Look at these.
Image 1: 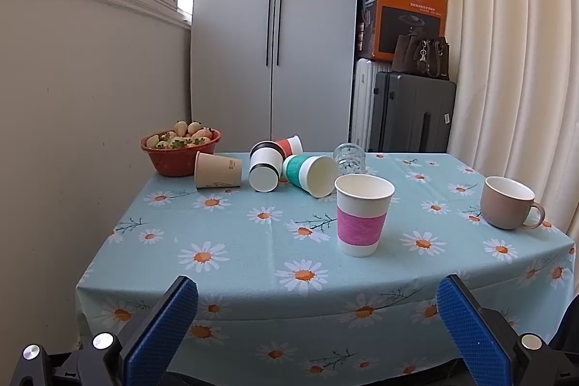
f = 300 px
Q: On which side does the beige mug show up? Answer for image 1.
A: right
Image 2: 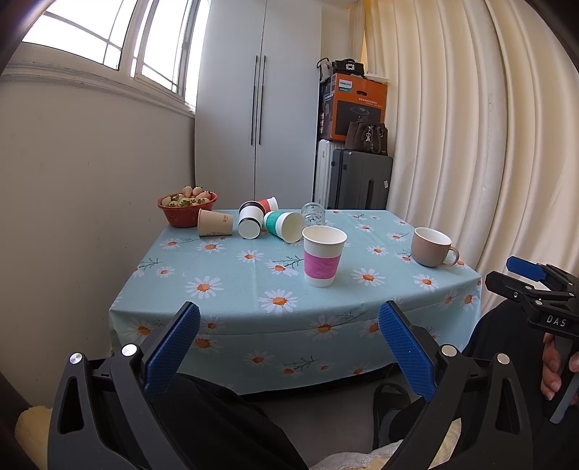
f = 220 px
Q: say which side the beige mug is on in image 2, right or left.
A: right
